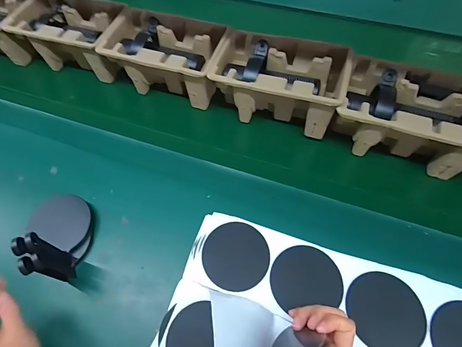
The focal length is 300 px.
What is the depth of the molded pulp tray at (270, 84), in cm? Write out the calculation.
Edges: (209, 66), (345, 97)
Real span ≈ 26.0 cm
Apparent span = √((345 − 209)² + (97 − 66)²) = 139 px
Depth = focal length × real span ÷ apparent span = 300 × 26.0 ÷ 139 = 56.1 cm
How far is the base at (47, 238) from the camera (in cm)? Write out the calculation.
Edges: (61, 195), (61, 281)
Real span ≈ 11.8 cm
Apparent span = 281 − 195 = 86 px
Depth = focal length × real span ÷ apparent span = 300 × 11.8 ÷ 86 = 41.2 cm
